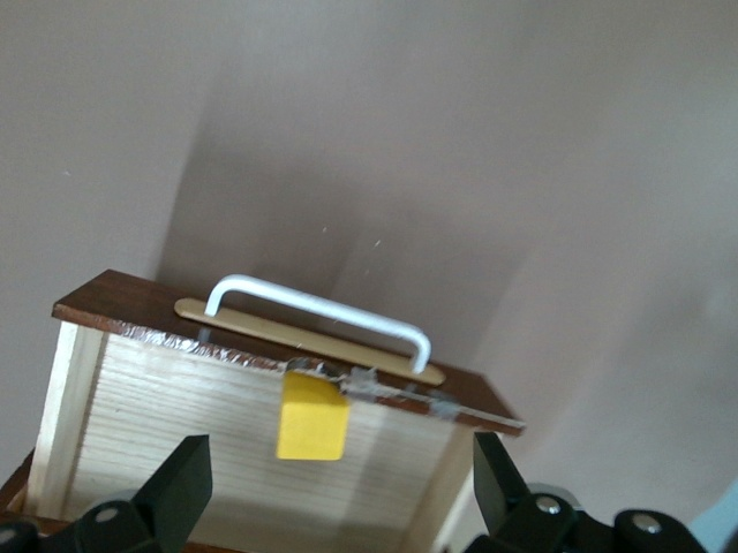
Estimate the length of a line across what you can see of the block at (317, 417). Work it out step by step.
True size ~ 4.9 cm
Edges: (279, 414), (347, 421)
Apparent size = sqrt((347 - 279)**2 + (421 - 414)**2) = 68 px
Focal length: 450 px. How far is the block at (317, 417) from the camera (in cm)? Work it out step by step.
Depth = focal length * true size / apparent size = 450 * 4.9 / 68 = 32.4 cm
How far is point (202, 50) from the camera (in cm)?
37.3
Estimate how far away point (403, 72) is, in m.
0.400
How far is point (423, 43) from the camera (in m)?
0.394
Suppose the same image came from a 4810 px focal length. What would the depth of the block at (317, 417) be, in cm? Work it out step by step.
Depth = focal length * true size / apparent size = 4810 * 4.9 / 68 = 346.6 cm
